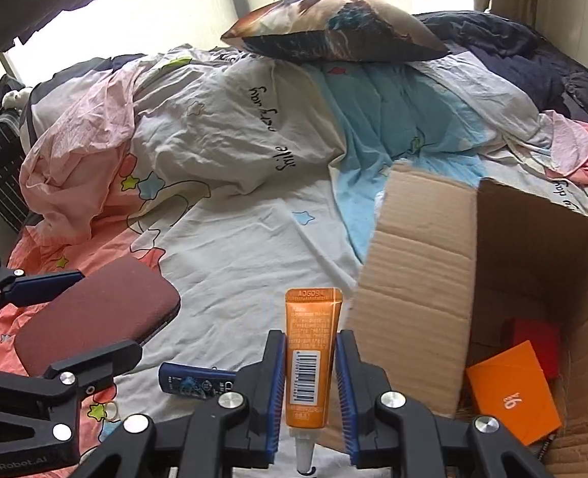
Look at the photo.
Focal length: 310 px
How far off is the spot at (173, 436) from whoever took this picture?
About 6.3 cm
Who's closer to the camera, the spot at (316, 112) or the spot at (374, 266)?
The spot at (374, 266)
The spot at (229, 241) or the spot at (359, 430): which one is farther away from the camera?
The spot at (229, 241)
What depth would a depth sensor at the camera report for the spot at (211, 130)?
About 49.6 cm
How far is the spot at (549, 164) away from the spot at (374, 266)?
About 52.2 cm
